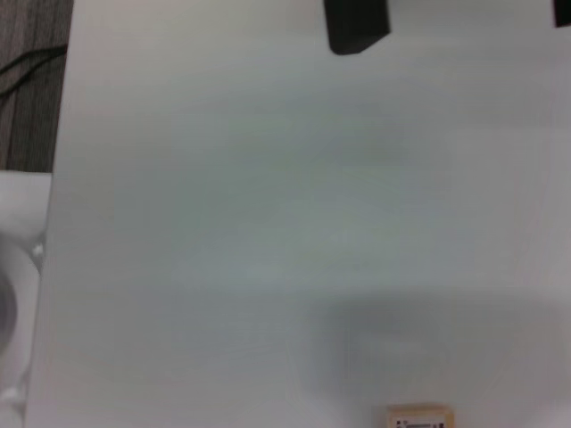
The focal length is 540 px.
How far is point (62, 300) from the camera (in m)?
0.21
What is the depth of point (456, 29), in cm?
22.2
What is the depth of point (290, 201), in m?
0.21
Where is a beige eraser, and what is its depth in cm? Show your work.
Location: (407, 415)
Edge pixels: (387, 415), (453, 415)
Span in pixels = 453 − 387 = 66 px
Physical span ≈ 2.3 cm
Distance from the camera = focal length × physical span / span in pixels = 540 × 2.3 / 66 = 18.8 cm
